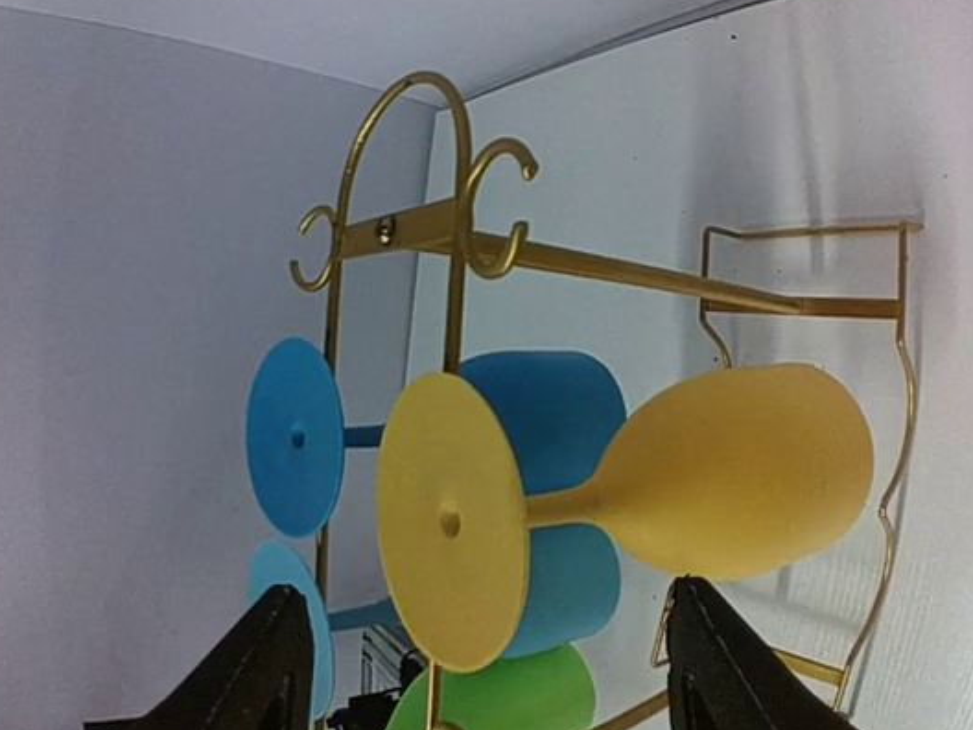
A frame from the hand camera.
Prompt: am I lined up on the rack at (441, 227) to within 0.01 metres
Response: No

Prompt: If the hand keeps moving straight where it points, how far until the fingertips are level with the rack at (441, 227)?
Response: 11 centimetres

